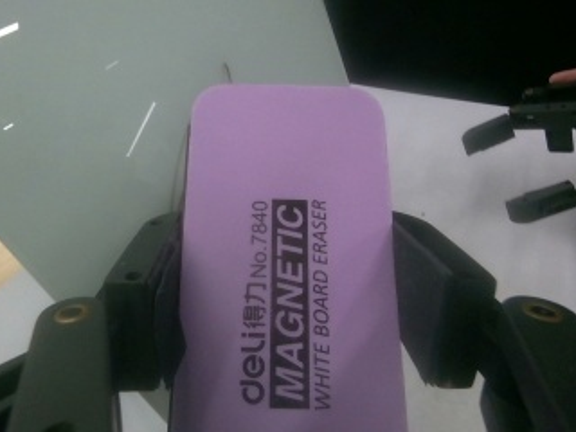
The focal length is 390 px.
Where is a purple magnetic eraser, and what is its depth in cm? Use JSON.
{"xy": [290, 368], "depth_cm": 7.7}
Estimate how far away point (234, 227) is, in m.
0.083
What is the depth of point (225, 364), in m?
0.077
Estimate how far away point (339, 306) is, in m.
0.080
